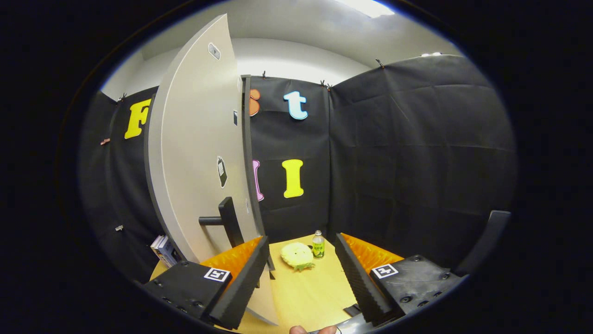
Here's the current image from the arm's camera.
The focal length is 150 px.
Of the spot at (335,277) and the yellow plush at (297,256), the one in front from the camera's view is the spot at (335,277).
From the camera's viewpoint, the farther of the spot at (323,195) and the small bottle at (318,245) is the spot at (323,195).
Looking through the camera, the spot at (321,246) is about 61.6 centimetres away.
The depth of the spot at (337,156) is 108.9 centimetres.
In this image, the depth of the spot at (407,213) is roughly 63.3 centimetres.
